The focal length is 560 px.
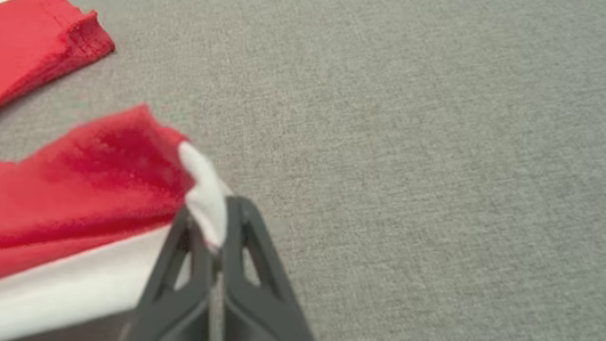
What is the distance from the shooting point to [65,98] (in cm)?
27.0

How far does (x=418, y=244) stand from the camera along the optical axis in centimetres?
20.2

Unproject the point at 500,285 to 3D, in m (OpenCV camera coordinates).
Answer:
(0.062, 0.037, 0.192)

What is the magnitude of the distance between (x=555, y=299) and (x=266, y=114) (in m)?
0.131

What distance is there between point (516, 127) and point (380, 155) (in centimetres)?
5.7

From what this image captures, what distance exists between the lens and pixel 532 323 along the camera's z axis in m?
0.183

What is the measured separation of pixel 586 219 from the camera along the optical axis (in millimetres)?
210

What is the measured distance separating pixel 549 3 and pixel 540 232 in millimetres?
164

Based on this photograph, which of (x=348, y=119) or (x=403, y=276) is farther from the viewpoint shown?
(x=348, y=119)

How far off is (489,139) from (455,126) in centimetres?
1.4

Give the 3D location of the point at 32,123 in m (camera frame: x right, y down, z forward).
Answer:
(-0.130, -0.023, 0.256)

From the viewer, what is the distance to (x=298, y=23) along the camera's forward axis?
31.6cm

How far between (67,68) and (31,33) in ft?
0.111

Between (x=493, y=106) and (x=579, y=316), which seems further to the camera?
(x=493, y=106)

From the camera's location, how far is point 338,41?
29.7 centimetres

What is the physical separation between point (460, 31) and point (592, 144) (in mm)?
93

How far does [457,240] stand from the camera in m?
0.203

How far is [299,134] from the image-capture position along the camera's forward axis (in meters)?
0.244

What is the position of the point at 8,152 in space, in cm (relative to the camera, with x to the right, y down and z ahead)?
(-13.4, -0.8, 23.9)

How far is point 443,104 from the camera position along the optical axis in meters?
0.255
